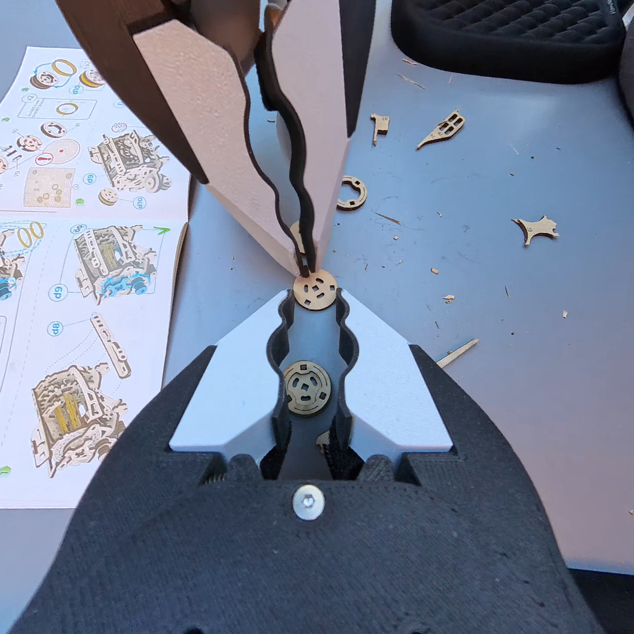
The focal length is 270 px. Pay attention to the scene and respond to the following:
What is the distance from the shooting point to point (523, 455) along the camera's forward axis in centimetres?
13.5

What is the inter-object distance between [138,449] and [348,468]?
0.320ft

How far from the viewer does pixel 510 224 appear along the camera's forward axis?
175 mm

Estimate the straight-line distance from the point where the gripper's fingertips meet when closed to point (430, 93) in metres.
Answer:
0.189

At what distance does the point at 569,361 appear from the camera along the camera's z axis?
15.0 cm

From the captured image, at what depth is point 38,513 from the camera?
12.1 cm

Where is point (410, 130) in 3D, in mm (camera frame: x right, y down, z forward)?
(68, -137, 194)

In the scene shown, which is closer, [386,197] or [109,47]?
[109,47]

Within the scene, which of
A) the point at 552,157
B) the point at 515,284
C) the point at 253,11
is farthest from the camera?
the point at 552,157

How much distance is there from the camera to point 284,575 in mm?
42

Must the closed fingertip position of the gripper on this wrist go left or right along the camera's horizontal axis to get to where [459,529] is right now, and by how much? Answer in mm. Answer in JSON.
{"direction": "right", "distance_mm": 25}

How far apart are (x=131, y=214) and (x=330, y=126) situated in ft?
0.441

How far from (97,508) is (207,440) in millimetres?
22

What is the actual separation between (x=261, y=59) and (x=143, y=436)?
0.126m

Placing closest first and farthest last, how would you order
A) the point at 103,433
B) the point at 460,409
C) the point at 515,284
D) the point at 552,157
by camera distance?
the point at 460,409, the point at 103,433, the point at 515,284, the point at 552,157

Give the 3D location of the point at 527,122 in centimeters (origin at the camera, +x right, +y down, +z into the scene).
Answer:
(15.9, -14.7, 20.0)

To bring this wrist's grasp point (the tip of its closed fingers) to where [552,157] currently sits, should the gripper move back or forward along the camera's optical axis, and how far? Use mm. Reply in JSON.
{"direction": "forward", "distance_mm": 39}

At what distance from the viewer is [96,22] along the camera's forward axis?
0.072 metres

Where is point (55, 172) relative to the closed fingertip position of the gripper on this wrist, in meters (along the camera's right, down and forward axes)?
(-0.165, -0.077, 0.016)

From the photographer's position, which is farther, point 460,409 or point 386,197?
point 386,197

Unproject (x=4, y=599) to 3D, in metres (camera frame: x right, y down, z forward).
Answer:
(-0.131, 0.119, 0.112)

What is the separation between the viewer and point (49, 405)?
0.437 feet

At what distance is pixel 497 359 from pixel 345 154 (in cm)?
13.3

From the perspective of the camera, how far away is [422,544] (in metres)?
0.045

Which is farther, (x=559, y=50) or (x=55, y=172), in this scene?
(x=559, y=50)

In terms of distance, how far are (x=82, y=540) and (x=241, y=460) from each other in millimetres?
30

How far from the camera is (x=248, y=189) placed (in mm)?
107
